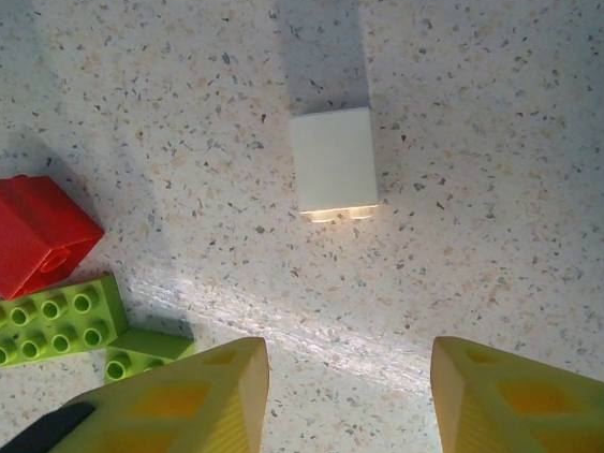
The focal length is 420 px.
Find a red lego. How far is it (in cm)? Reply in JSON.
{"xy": [41, 231], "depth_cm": 16.5}
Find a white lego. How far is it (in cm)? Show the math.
Position in the image: (334, 161)
Edges: (329, 111), (339, 215)
Span in the image = √((339 − 329)² + (215 − 111)²) = 104 px
Actual span ≈ 4.0 cm
Distance from the camera = focal length × actual span ÷ span in the image = 420 × 4.0 ÷ 104 = 16.2 cm
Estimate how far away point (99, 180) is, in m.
0.19
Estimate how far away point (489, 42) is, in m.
0.17
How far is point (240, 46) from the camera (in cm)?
17.6
